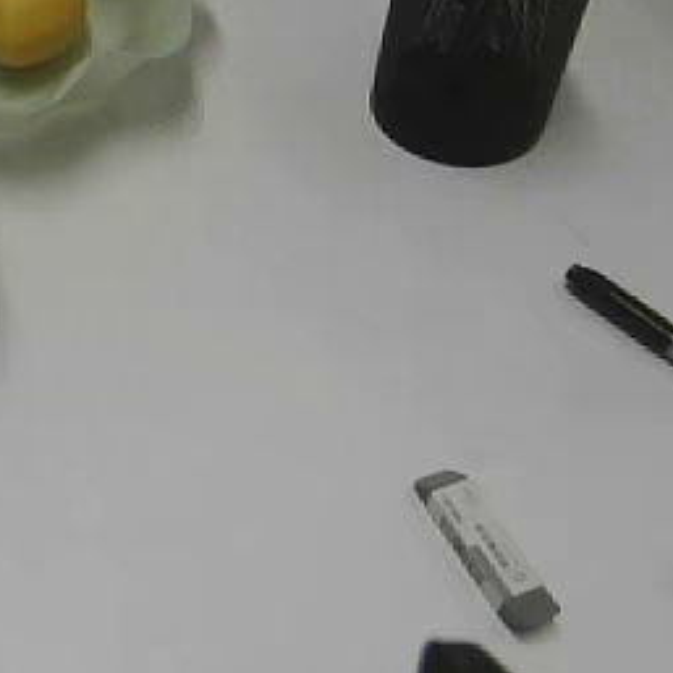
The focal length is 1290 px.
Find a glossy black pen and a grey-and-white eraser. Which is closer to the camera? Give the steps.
Glossy black pen: at (616, 305), depth ~ 49.3 cm
Grey-and-white eraser: at (454, 501), depth ~ 43.1 cm
Compare the depths: 43.1 < 49.3
Answer: grey-and-white eraser
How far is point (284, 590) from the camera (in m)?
0.415
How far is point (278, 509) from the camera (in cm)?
43.5
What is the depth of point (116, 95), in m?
0.574
